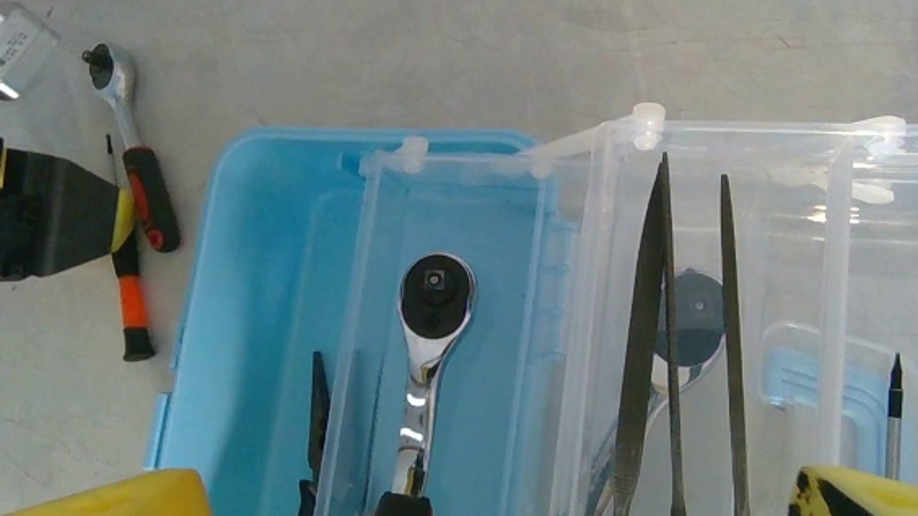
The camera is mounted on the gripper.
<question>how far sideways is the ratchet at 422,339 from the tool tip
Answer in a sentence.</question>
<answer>The horizontal offset in the image from the tool tip to the ratchet at 422,339 is 0.9 inches to the left.</answer>
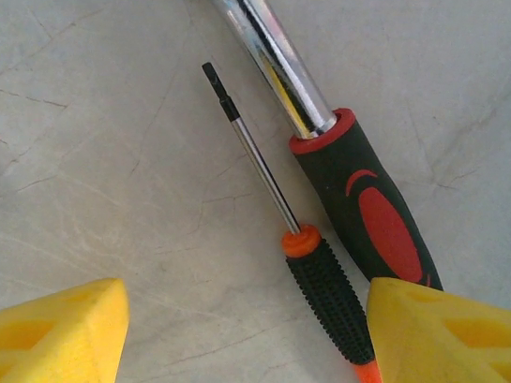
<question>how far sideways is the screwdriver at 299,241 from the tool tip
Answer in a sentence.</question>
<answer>The horizontal offset in the image from the tool tip to the screwdriver at 299,241 is 0.5 inches to the right.</answer>
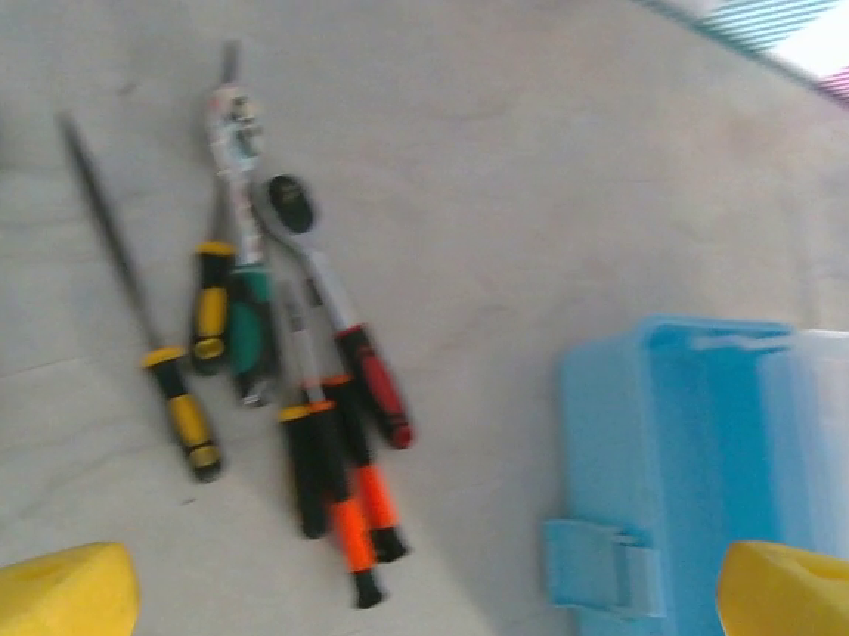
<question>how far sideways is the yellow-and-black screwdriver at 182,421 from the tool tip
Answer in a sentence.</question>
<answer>The horizontal offset in the image from the tool tip to the yellow-and-black screwdriver at 182,421 is 4.0 inches to the left.</answer>
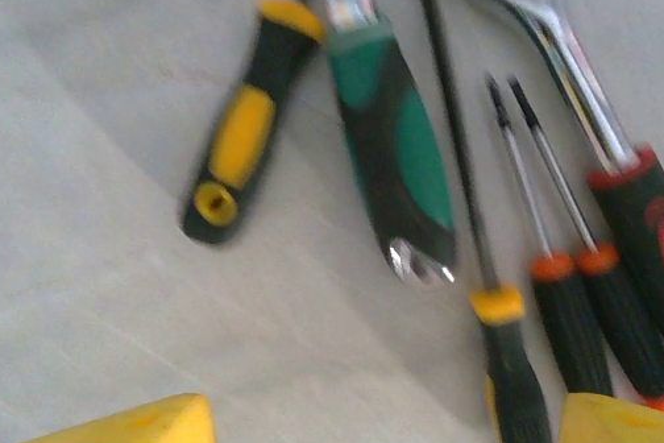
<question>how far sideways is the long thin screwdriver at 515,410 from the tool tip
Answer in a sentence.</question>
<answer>The horizontal offset in the image from the tool tip to the long thin screwdriver at 515,410 is 1.3 inches to the right.</answer>
